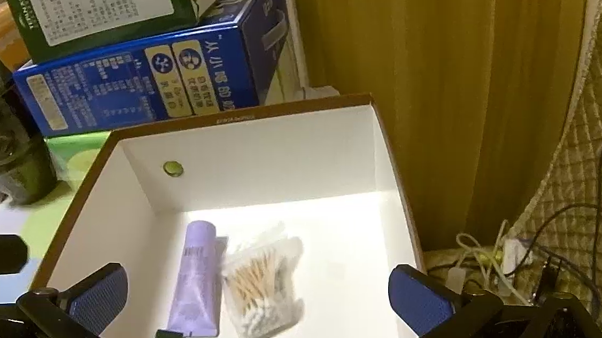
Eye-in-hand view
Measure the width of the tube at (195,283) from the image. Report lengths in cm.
Somewhere near 3.7 cm.
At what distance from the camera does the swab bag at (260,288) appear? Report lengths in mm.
Close to 317 mm.
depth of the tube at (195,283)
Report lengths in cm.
I'd say 33.7 cm.
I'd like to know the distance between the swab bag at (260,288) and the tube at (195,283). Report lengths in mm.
I get 59 mm.
